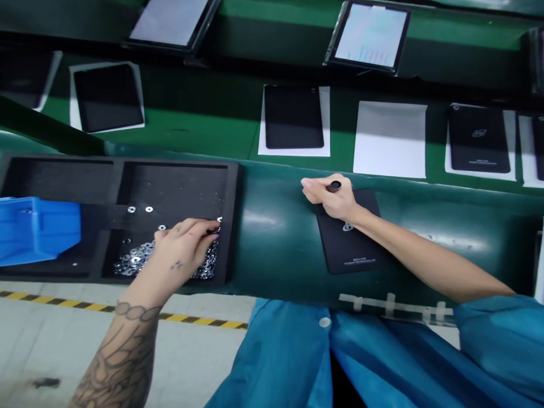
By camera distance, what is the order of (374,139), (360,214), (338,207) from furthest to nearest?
(374,139) → (360,214) → (338,207)

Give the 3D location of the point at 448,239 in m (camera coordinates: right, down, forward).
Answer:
(0.354, 0.097, 0.311)

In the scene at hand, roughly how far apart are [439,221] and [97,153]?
689 millimetres

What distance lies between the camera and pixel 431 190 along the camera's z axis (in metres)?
0.323

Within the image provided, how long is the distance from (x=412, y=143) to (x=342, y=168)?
179 millimetres

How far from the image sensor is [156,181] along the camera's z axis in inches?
15.31

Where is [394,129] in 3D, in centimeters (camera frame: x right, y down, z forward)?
(27.1, -22.0, 35.7)

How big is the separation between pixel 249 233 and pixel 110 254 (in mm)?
259

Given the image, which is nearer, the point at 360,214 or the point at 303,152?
the point at 360,214

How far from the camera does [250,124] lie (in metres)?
0.421

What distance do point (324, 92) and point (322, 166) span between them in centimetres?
24.0

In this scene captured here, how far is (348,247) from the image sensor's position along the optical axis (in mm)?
326

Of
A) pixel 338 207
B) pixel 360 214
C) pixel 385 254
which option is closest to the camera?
pixel 338 207

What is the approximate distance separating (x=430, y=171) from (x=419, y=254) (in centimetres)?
24.6

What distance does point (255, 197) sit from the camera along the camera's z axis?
14.39 inches

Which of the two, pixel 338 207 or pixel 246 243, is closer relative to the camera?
pixel 338 207

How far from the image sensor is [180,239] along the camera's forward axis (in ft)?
0.923

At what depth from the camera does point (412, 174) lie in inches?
13.21

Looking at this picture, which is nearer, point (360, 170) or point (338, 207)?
point (338, 207)

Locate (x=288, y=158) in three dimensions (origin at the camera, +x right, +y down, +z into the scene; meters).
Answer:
(0.036, -0.128, 0.374)

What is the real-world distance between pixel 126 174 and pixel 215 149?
0.182m

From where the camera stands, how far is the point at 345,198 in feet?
0.806

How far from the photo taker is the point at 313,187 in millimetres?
235
